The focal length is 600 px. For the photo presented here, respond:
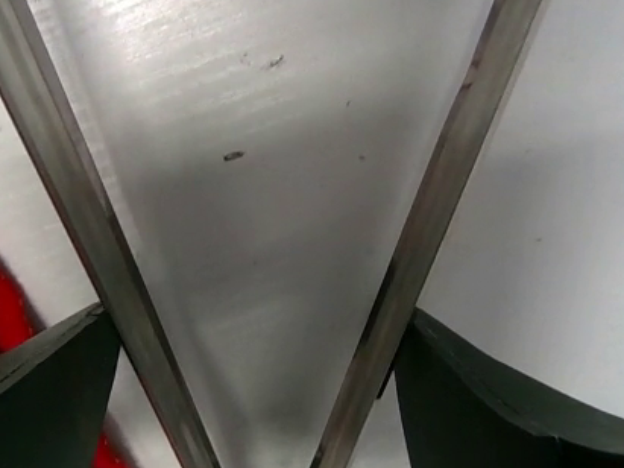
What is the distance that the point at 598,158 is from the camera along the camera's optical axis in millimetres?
132

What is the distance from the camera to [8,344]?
0.14 metres

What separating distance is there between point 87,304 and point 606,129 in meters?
0.12

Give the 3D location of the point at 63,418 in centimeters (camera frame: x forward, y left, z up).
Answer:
(10.9, 4.7, -3.5)

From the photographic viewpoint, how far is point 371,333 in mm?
149

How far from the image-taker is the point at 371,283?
14.4 centimetres

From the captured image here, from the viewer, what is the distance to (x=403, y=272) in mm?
142

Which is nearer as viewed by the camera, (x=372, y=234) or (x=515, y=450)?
(x=515, y=450)

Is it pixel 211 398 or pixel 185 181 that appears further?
pixel 211 398

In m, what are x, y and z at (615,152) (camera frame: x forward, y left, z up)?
(0.132, -0.065, 0.017)

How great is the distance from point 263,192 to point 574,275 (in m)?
0.08

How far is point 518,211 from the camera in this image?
137 millimetres

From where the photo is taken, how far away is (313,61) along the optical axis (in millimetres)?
120

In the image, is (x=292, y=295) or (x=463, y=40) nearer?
(x=463, y=40)

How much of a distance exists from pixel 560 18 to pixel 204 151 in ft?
0.25

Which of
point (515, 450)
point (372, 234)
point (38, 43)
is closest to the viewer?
point (515, 450)

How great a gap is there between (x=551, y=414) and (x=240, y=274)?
7.8 cm

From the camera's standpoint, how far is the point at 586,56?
0.401ft

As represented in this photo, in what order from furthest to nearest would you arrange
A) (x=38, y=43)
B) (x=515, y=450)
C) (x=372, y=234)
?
1. (x=372, y=234)
2. (x=38, y=43)
3. (x=515, y=450)

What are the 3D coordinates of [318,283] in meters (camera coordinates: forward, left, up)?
(0.143, -0.001, -0.012)

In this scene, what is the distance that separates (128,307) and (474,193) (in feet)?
0.27

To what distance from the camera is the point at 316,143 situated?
0.13 meters

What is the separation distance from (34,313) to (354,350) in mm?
81
